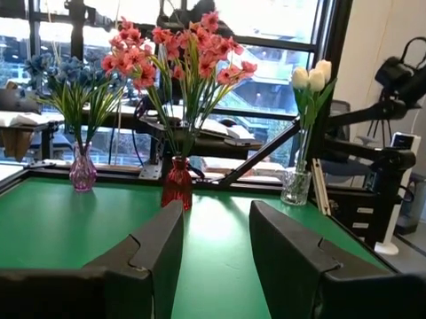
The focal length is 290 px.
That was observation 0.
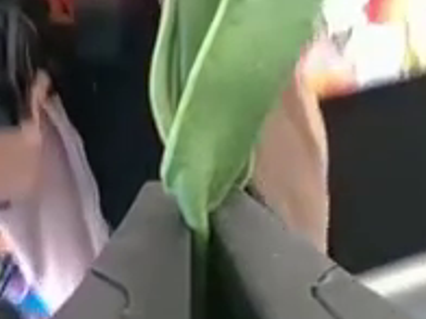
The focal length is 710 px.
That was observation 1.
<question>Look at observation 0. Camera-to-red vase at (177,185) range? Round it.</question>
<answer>23 inches</answer>
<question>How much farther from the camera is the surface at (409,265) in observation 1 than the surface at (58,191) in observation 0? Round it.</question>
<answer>65 inches</answer>
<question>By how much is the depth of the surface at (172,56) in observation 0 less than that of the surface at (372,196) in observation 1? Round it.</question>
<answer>64 inches</answer>
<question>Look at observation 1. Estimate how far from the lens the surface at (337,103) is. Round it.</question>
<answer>78 inches</answer>
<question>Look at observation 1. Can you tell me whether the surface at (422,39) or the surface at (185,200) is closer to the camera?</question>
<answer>the surface at (185,200)</answer>
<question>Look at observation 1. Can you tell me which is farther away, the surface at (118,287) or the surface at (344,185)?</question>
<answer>the surface at (344,185)</answer>
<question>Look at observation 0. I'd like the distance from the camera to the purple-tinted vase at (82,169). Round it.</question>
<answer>25 inches</answer>
